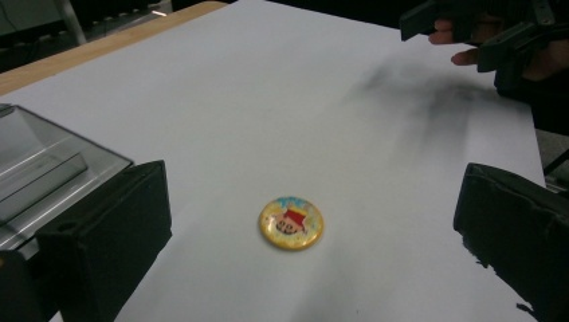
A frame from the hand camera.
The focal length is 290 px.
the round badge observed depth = 20.1 cm
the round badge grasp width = 4.4 cm
